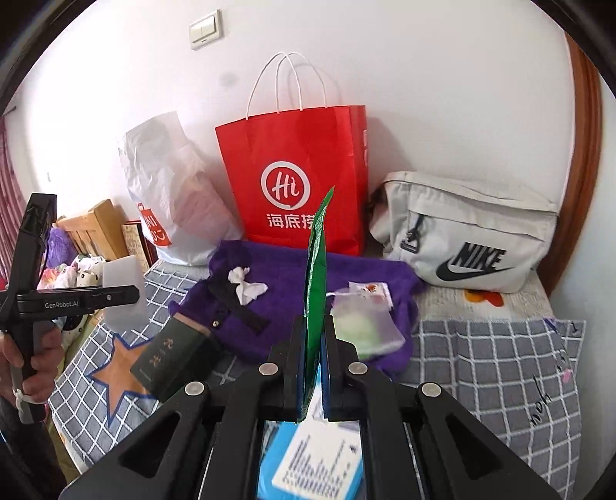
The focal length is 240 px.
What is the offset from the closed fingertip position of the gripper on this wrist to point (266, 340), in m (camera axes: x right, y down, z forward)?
(-0.067, 0.076, 0.191)

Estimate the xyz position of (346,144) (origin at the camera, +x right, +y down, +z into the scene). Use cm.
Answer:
(4.5, -16.2, 29.5)

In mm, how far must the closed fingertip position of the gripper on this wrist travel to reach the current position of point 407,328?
199

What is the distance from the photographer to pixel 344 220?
1.220 feet

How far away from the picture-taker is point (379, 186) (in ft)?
1.237

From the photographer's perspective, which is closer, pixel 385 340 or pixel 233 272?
pixel 385 340

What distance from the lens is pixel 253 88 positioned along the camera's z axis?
0.365 metres

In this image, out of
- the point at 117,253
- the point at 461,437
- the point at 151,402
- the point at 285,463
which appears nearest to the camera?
the point at 461,437

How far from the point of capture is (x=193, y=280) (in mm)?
442

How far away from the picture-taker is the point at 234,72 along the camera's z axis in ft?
1.145

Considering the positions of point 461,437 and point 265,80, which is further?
point 265,80

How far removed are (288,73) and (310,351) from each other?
0.458 meters

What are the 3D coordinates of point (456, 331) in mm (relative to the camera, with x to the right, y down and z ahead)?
(208, 101, 288)

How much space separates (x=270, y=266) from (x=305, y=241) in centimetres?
8.5

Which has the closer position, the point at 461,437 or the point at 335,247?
the point at 461,437

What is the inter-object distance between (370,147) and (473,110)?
218mm

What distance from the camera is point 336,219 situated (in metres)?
0.374

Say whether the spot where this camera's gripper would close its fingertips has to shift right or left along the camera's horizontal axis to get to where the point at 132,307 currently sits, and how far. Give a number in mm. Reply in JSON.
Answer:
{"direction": "left", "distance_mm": 185}

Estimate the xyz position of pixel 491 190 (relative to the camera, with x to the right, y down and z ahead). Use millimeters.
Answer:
(284, -114, 286)

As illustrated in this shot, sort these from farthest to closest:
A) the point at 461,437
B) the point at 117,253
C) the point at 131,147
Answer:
the point at 117,253
the point at 131,147
the point at 461,437

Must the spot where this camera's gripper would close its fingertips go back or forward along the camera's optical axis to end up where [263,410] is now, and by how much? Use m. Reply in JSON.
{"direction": "back", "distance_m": 0.070}

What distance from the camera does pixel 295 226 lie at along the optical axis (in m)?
0.406

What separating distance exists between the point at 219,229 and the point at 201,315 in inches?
6.95

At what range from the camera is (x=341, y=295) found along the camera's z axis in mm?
328

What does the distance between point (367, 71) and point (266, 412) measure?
18.09 inches

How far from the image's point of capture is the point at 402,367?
22.9 centimetres

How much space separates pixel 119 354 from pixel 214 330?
0.212m
